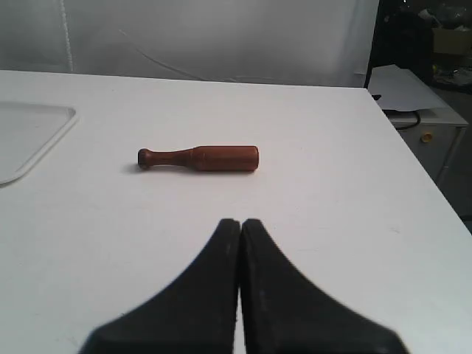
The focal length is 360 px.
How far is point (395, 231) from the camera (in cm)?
38.7
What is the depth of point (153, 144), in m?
0.501
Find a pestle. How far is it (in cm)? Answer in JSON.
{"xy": [199, 158], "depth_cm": 44.3}
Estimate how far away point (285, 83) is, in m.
0.803
